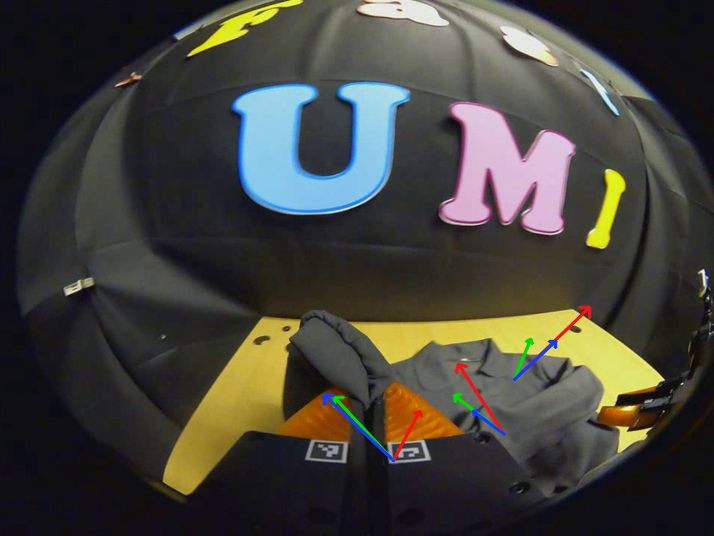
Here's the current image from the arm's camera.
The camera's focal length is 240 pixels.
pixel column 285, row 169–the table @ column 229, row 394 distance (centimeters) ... 49.1
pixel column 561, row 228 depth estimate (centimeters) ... 42.7
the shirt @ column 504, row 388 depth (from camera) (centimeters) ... 35.8
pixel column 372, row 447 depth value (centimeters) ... 6.6
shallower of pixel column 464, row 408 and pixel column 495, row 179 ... pixel column 464, row 408
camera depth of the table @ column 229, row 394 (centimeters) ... 34.4
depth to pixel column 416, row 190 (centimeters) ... 41.9
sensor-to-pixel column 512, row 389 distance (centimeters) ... 34.8
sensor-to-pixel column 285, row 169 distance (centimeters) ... 39.1
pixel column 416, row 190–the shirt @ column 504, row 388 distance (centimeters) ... 48.5
